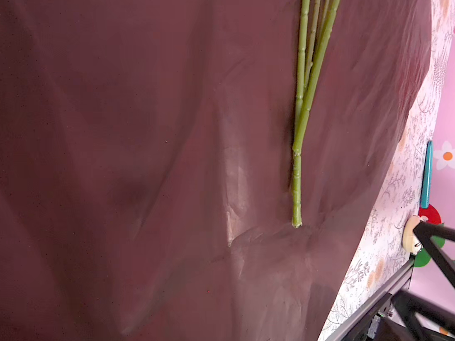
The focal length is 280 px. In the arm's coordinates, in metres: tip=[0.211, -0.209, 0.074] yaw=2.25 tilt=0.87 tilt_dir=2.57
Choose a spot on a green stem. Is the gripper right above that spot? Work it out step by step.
Green stem: at (297, 165)
Spot straight below the gripper: (151, 263)
Offset right in the picture ≈ 0.115 m
Offset up in the picture ≈ 0.029 m
Picture right, in the arm's axes = (cos(yaw), sin(yaw)) = (cos(2.25), sin(2.25)) = (-0.628, 0.778)
Picture up, in the arm's axes = (-sin(yaw), cos(yaw)) = (-0.778, -0.628)
Move = offset right × picture right + offset up × picture up = 0.115 × (-0.628, 0.778) + 0.029 × (-0.778, -0.628) = (-0.095, 0.071) m
Goal = tip + move = (0.211, -0.209) + (-0.095, 0.071) = (0.116, -0.138) m
Distance to move = √((-0.095)² + 0.071²) = 0.119 m
Lined up (within 0.02 m)? 0.119 ≥ 0.02, so no
